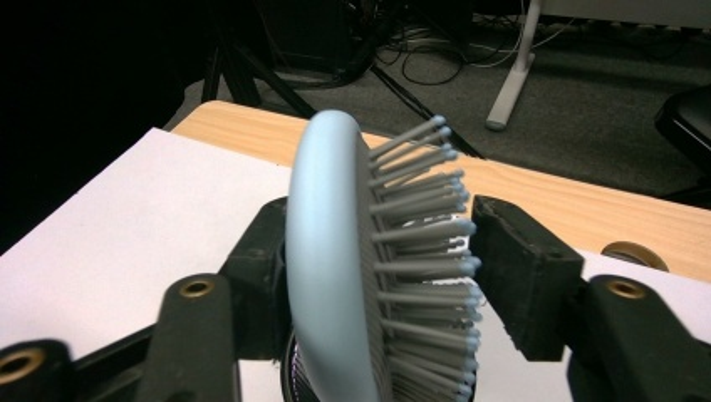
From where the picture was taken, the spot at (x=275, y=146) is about 45.5 centimeters away.
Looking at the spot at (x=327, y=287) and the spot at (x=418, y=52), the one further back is the spot at (x=418, y=52).
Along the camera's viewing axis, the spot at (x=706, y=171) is 66.7 centimeters out.
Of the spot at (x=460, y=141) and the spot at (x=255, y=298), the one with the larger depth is the spot at (x=460, y=141).
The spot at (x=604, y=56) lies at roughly 152.9 centimeters from the camera.
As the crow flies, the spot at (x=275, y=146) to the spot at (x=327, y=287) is 41.0 centimeters.
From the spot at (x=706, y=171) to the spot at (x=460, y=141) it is 68.7 centimeters.
